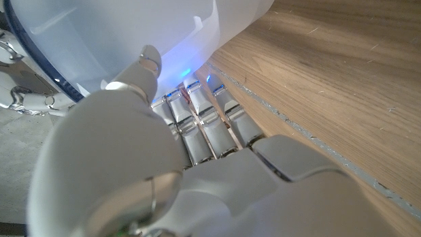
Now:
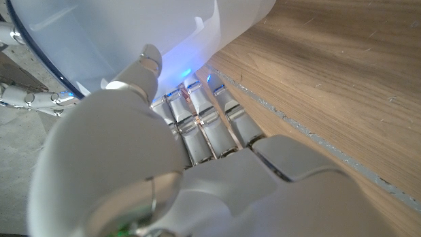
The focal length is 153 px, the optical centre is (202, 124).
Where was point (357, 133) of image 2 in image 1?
[357, 140]
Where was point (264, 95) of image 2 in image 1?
[267, 97]
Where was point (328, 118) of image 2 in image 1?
[329, 123]
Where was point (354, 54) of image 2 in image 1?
[356, 65]
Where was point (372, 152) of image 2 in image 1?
[371, 158]
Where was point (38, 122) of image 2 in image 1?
[46, 118]
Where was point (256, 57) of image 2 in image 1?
[260, 61]
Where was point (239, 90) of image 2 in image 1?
[242, 92]
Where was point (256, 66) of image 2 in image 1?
[260, 69]
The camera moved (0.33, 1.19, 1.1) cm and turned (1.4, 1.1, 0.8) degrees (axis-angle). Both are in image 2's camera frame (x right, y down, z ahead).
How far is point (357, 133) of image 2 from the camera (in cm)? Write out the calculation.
In image 1: (357, 140)
Lens distortion: small
Without the rotation = (357, 140) rotated by (-1.4, -1.1, -0.8) degrees = (352, 141)
Disparity in y = 141 - 133 = 8 px, too small to triangulate
Depth: about 23.2 cm
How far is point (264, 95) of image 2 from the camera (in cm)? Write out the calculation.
In image 1: (267, 97)
Lens distortion: small
Without the rotation = (267, 97) rotated by (-1.4, -1.1, -0.8) degrees = (263, 100)
Disparity in y = 100 - 95 = 5 px, too small to triangulate
Depth: about 36.4 cm
